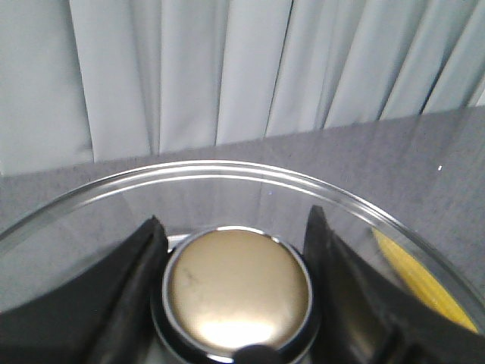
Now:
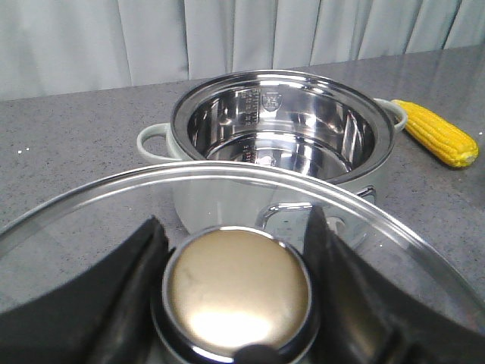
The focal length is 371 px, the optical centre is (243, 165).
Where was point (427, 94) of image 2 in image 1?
[416, 188]
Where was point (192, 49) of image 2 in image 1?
[95, 122]
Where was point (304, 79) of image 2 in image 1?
hidden
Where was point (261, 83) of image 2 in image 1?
hidden
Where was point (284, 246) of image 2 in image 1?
moved
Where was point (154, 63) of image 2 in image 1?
[36, 141]
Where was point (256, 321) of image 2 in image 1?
moved
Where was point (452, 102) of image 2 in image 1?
[450, 204]
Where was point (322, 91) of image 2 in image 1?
hidden
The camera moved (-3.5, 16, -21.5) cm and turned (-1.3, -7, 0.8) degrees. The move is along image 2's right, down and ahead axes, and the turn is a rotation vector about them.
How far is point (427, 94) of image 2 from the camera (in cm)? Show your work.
In image 1: (416, 188)
Lens distortion: small
With the camera's turn undone = (416, 188) rotated by (1.3, 7, -0.8) degrees = (475, 178)
Shift in y = 178 - 94 = 84 px
Pixels from centre = 178 - 165 = 13 px
Depth = (focal length * move down - pixels from centre * move ahead) / shift = (371 * 16 - 13 * (-21.5)) / 84 = (5936 - (-279.5)) / 84 = 6215.5 / 84 = 74.0 cm
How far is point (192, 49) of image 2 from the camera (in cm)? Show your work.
In image 1: (95, 122)
Lens distortion: small
With the camera's turn undone = (95, 122) rotated by (1.3, 7, -0.8) degrees = (144, 117)
Shift in y = 117 - 49 = 68 px
Pixels from centre = 117 - 165 = -48 px
Depth = (focal length * move down - pixels from centre * move ahead) / shift = (371 * 16 - (-48) * (-21.5)) / 68 = (5936 - 1032) / 68 = 4904 / 68 = 72.1 cm
